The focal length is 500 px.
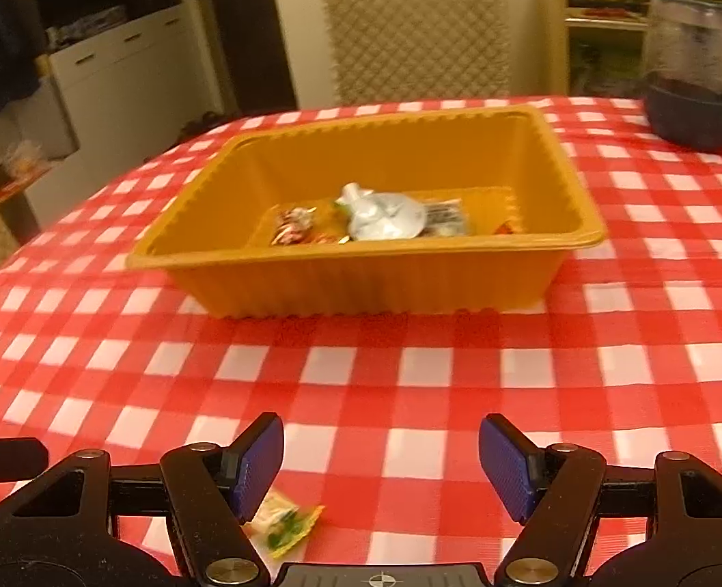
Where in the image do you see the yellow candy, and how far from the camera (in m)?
(289, 521), 0.204 m

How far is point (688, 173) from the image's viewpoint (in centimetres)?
39.8

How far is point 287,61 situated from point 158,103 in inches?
34.49

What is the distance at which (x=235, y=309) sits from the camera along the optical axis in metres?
0.326

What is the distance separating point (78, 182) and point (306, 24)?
1439mm

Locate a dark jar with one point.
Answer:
(697, 82)

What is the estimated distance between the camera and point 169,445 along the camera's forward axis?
260 mm

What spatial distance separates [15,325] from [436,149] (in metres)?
0.404

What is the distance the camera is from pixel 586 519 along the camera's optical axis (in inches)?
2.59

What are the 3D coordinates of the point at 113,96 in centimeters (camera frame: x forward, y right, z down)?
(226.8, -128.0, -101.4)

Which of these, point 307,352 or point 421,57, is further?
point 421,57

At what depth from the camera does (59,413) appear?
291 mm

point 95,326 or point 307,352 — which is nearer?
point 307,352

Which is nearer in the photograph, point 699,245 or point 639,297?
point 639,297

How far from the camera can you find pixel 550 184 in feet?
1.034

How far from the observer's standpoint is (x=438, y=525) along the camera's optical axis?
201mm

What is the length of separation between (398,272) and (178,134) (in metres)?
2.949

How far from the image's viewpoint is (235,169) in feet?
1.380

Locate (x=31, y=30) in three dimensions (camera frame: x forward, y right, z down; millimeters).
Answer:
(1714, -1498, -1182)
